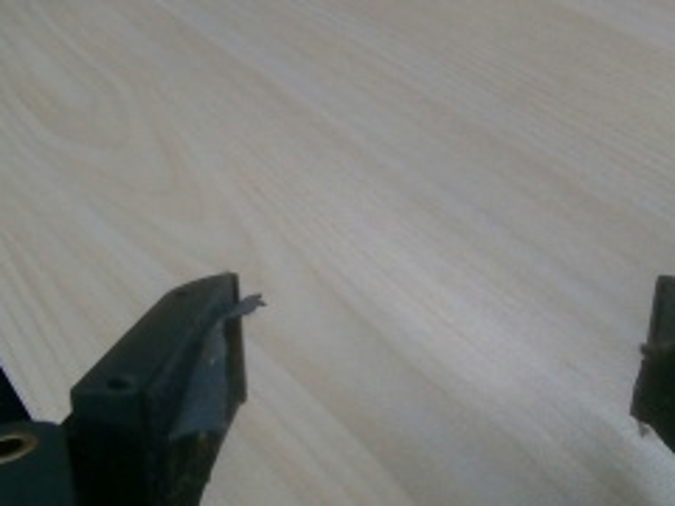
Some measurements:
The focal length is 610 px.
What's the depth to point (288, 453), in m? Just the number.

0.134

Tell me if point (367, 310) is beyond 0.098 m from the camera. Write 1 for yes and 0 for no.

1

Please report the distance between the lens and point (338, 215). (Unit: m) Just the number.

0.165

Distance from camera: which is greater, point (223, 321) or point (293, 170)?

point (293, 170)

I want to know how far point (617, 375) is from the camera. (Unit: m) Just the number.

0.126

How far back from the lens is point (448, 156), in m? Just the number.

0.168

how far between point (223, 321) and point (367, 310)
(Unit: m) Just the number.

0.064

